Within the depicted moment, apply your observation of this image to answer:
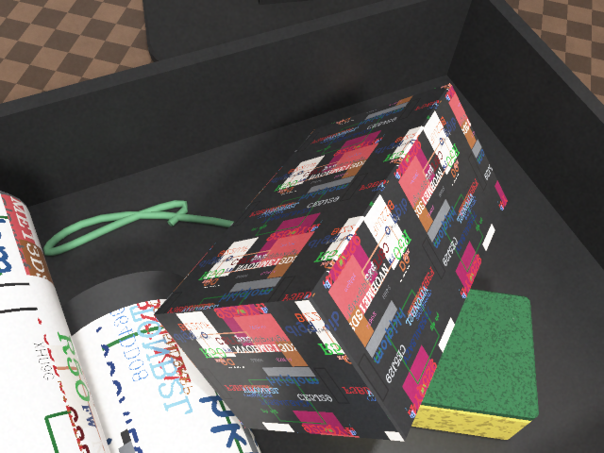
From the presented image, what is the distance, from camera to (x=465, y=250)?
0.249m

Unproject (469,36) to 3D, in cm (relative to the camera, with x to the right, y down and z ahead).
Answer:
(10.7, -12.1, 40.7)

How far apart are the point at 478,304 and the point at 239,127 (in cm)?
18.0

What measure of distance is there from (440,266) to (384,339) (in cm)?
4.5

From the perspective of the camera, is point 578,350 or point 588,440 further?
point 578,350

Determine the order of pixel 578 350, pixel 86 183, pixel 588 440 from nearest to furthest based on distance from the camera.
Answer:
pixel 588 440 < pixel 578 350 < pixel 86 183

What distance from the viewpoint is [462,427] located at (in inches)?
11.86

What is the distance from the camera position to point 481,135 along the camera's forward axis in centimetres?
41.6

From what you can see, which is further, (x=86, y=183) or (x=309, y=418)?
(x=86, y=183)

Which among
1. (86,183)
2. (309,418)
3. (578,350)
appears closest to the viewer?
(309,418)

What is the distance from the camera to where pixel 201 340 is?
22.3 cm

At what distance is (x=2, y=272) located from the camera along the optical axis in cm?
21.5

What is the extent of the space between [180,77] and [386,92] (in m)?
0.152

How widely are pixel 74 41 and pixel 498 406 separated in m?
0.363

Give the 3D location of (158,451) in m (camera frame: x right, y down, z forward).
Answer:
(-0.053, 0.082, 0.233)

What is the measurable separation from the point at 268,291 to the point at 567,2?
42.5cm

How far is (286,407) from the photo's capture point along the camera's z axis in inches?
8.82

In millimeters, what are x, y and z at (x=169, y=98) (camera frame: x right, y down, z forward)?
(-72, -70, 347)

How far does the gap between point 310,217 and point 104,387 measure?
0.106 metres

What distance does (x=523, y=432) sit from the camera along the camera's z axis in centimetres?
31.2

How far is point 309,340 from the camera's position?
191 mm

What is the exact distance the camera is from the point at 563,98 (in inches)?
13.74
